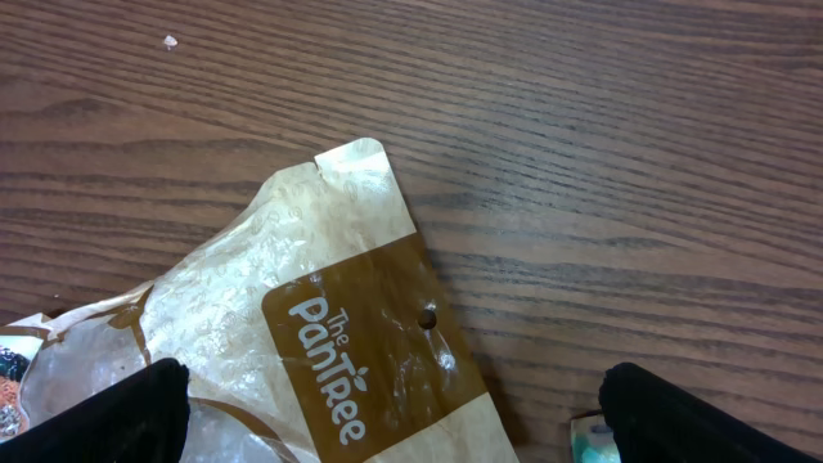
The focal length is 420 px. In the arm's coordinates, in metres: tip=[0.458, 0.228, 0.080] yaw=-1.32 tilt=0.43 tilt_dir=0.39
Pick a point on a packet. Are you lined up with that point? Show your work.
Packet: pixel (298, 313)
Spot straight below the gripper: (419, 319)
Offset right in the image ~ -0.043 m
Offset up in the image ~ 0.004 m
Image right, in the arm's axes = (cos(yaw), sin(yaw)) = (cos(-1.32), sin(-1.32)) = (0.248, -0.969)
Image up, in the arm's axes = (-sin(yaw), cos(yaw)) = (0.969, 0.248)
Move = offset right * image right + offset up * image up = -0.043 * (0.248, -0.969) + 0.004 * (0.969, 0.248) = (-0.007, 0.043) m
Target = tip + move = (0.458, 0.228) + (-0.007, 0.043) = (0.451, 0.271) m
Length of the move = sqrt((-0.007)**2 + 0.043**2) = 0.044 m
Lined up (within 0.02 m)? 0.044 >= 0.02, so no
